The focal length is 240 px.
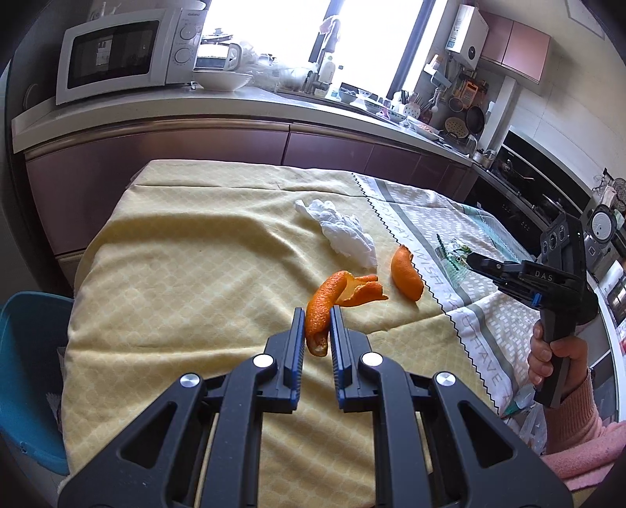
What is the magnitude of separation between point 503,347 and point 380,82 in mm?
1730

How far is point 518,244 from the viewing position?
56.4 cm

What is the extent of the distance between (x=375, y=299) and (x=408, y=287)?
0.11m

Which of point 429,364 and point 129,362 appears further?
point 429,364

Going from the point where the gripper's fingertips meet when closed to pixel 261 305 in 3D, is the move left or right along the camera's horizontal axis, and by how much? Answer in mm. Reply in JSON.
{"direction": "left", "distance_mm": 44}

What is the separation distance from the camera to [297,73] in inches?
34.28

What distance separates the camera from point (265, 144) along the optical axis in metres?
0.57

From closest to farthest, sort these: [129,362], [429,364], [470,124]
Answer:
[129,362], [429,364], [470,124]

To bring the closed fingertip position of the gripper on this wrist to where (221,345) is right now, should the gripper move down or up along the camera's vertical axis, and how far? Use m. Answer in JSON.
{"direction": "down", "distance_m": 0.030}

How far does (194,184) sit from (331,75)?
108.8cm

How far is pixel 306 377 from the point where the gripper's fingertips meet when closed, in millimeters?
55

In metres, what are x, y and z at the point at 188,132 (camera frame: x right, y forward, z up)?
(-0.283, 0.433, 0.267)

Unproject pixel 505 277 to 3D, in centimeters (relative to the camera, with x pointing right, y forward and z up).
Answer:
(20.7, 20.3, -2.7)

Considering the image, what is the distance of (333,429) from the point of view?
0.13m

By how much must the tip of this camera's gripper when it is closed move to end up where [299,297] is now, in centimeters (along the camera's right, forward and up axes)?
(-1.4, 7.6, -0.5)

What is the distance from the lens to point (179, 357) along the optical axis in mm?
130

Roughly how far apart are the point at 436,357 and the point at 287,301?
0.15m

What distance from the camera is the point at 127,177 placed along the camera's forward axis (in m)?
0.41

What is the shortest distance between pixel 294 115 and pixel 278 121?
43 millimetres

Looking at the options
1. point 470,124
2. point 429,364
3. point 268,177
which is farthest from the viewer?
point 470,124

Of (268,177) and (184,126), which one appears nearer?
(268,177)

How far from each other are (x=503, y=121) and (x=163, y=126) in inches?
88.94

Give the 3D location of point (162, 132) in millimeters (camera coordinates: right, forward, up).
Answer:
(-331, 395, 260)

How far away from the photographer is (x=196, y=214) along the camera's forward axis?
221mm

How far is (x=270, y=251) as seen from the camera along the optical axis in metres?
0.23

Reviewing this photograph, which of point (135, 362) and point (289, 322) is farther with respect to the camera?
point (289, 322)

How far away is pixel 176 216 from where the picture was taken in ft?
0.69
